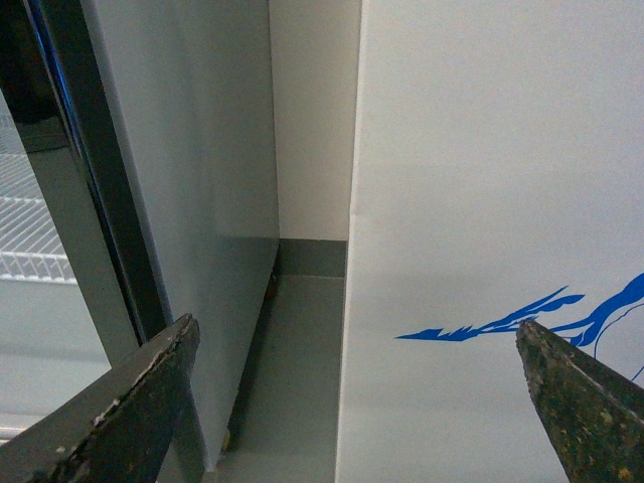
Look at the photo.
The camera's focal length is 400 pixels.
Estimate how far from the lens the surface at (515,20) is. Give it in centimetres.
17.8 cm
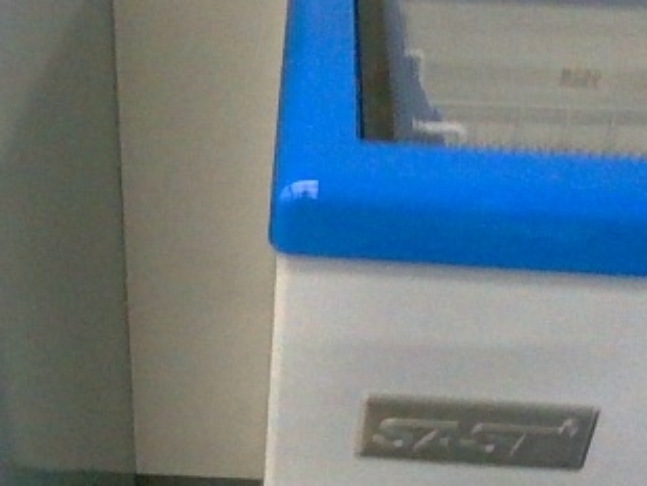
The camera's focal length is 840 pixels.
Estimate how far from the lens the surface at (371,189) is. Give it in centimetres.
22.9 cm
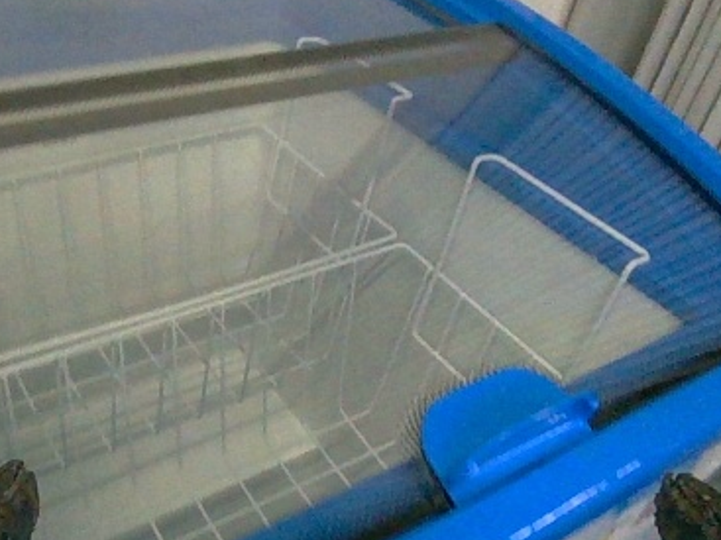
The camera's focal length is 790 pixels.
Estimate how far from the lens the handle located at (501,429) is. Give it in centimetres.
31.8 cm
